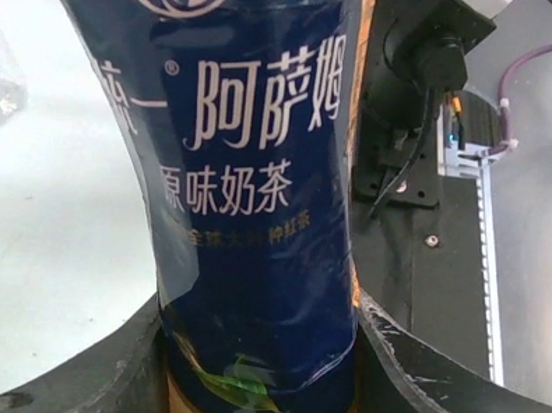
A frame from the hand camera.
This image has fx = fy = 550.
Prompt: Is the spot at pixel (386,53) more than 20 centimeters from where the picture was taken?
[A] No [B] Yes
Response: B

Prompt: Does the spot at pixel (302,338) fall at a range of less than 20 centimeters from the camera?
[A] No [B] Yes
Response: B

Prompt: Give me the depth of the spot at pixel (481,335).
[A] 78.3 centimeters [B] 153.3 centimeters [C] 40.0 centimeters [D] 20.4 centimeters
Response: C

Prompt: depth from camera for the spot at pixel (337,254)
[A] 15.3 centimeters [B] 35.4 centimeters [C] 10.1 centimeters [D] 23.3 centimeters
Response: C

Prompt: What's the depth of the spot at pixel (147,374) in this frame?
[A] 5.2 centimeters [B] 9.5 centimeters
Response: B

